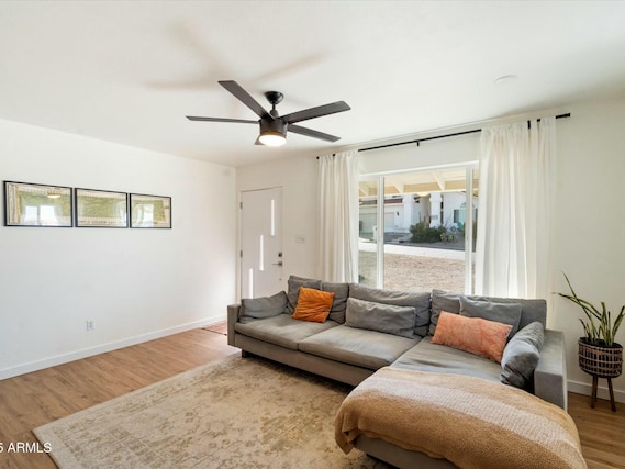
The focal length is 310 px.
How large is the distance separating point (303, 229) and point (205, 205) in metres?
1.67

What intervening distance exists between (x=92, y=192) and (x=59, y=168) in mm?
387

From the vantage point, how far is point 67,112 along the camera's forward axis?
302cm

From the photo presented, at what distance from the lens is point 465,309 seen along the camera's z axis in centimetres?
272

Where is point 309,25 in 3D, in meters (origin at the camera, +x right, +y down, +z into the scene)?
(-0.01, -1.16, 1.74)

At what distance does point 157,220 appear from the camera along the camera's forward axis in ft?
14.6

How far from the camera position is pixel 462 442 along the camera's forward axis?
1455 millimetres

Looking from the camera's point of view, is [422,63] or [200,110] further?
[200,110]

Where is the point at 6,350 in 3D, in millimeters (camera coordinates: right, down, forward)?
(-3035, 1156, 3226)

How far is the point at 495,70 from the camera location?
217 centimetres

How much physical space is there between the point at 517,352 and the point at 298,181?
3498mm

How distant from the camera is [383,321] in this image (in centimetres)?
306

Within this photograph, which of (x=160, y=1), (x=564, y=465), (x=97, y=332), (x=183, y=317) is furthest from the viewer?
(x=183, y=317)

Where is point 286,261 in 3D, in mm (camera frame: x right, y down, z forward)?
(-396, 423, 4839)

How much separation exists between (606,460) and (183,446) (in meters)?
2.71

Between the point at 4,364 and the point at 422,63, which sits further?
the point at 4,364

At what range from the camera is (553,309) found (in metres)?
2.80

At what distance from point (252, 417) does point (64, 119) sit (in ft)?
10.9

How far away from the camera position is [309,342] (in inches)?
115

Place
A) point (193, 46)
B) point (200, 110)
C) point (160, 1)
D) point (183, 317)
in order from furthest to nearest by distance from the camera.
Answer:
point (183, 317)
point (200, 110)
point (193, 46)
point (160, 1)

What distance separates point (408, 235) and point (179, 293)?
337 centimetres

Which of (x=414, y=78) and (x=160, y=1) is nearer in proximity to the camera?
(x=160, y=1)

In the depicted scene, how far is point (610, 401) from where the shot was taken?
8.09 feet
